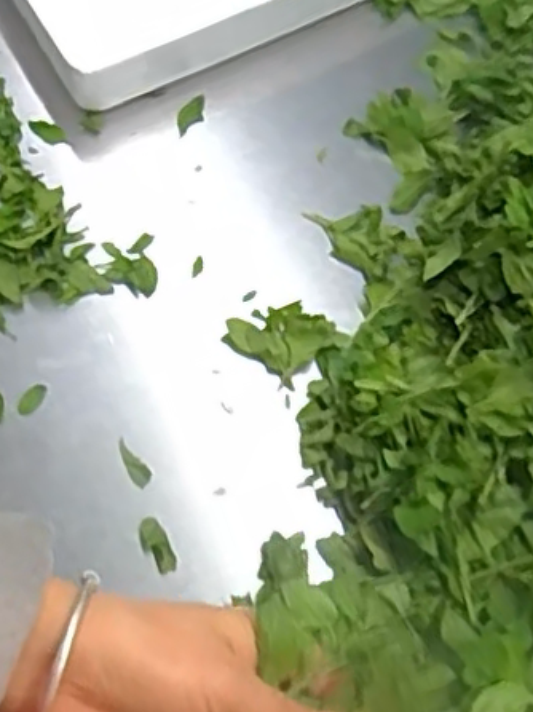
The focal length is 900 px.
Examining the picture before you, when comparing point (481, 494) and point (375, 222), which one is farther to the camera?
point (375, 222)

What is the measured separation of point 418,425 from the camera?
56.2 centimetres

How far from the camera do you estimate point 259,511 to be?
1.912ft

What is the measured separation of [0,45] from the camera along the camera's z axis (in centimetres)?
70.3

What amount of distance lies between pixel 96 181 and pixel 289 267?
0.16m

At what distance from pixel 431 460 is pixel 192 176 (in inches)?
11.16

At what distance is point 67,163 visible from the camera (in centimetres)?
67.3

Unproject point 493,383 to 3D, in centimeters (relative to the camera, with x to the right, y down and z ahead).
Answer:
(13.2, 1.5, 54.9)

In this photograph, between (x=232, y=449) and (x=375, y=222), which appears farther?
(x=375, y=222)

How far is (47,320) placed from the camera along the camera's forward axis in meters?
0.62

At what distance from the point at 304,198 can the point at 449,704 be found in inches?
13.77

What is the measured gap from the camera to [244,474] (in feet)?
1.94

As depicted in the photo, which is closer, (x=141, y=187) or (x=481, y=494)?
(x=481, y=494)

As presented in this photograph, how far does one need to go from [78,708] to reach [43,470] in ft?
0.78

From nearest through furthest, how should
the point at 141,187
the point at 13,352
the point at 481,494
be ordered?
the point at 481,494 < the point at 13,352 < the point at 141,187

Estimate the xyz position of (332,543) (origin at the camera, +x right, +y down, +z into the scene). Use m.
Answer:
(0.039, 0.113, 0.570)

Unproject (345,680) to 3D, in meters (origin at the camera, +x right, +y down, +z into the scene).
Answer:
(0.033, 0.138, 0.403)

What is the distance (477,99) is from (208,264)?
24.0 centimetres

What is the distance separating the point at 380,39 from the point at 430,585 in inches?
18.20

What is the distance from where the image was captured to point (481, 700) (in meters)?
0.49

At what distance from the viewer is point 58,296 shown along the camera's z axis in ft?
2.04

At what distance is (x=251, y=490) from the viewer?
23.14 inches

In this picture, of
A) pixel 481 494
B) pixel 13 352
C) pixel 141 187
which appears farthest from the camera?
pixel 141 187
